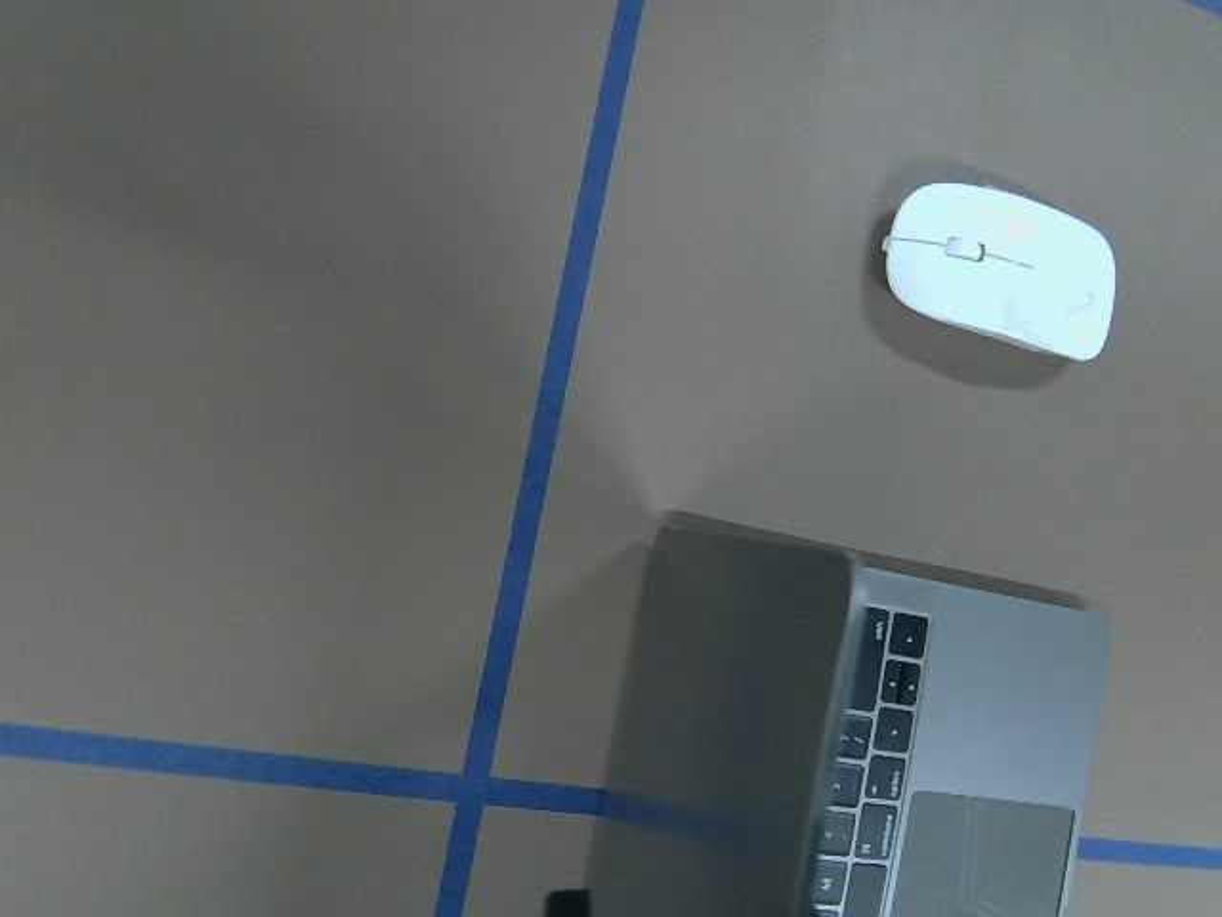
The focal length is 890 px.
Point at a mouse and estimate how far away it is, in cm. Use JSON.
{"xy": [986, 258], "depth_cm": 35.7}
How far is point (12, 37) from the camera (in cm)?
27.9
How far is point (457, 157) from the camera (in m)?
0.319
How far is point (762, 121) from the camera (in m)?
0.354
